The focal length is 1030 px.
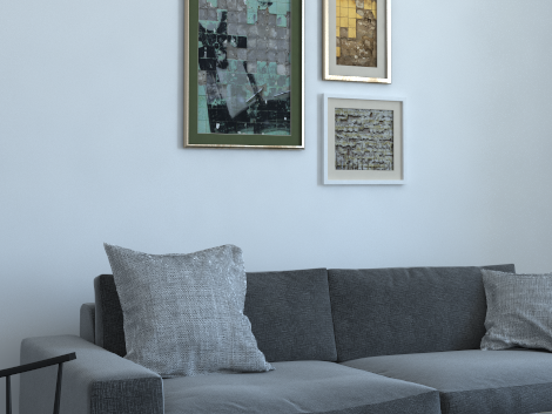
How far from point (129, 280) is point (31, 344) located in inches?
17.6

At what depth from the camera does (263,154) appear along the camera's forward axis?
447cm

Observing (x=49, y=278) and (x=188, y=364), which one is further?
(x=49, y=278)

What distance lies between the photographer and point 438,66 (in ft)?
15.9

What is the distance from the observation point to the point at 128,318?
363 cm

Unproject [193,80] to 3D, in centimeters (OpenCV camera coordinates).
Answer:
(-35, -53, 432)

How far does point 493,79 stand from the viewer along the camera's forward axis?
4979 mm

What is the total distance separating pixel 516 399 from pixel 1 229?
2.01 meters

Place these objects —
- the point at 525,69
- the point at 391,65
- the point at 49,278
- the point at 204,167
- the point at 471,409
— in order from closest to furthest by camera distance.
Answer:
the point at 471,409 < the point at 49,278 < the point at 204,167 < the point at 391,65 < the point at 525,69

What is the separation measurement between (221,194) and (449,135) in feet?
3.91

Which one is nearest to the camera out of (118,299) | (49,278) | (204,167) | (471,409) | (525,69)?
(471,409)

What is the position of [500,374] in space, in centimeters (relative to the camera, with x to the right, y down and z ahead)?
(79, 59, 366)

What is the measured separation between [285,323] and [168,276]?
1.97 feet

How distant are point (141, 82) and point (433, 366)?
5.36 feet

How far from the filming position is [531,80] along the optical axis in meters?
5.08

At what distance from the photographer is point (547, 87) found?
5.12 m

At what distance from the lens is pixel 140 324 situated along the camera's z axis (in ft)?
11.7

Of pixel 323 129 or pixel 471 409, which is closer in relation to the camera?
pixel 471 409

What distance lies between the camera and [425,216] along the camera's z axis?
15.8ft

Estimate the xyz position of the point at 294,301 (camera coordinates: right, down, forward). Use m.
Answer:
(0.07, 0.37, 4.08)

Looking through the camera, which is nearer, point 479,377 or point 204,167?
point 479,377

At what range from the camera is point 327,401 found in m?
3.34

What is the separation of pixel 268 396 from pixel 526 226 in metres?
2.21
